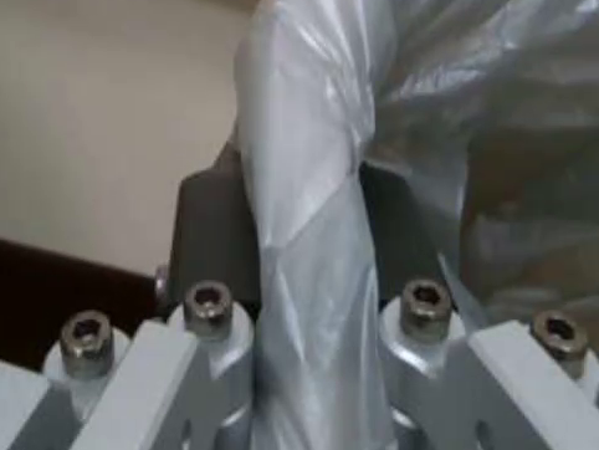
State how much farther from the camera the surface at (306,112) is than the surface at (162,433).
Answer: approximately 32 mm
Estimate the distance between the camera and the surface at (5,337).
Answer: approximately 564 mm
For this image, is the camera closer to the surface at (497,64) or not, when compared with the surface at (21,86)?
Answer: yes
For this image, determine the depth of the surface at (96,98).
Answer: approximately 304 mm
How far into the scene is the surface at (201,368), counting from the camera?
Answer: approximately 87 mm
